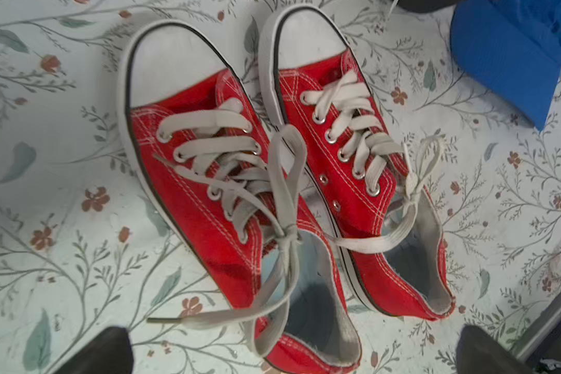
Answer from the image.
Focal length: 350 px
Input: sideways offset the shoe seen at (219, 188) vs gripper
(in inches) Spell it out.
Output: two inches to the left
Input: Along the gripper's axis, how far is the shoe seen at (219, 188) ahead of the jaws? (in inches) Spell it out.
Output: four inches
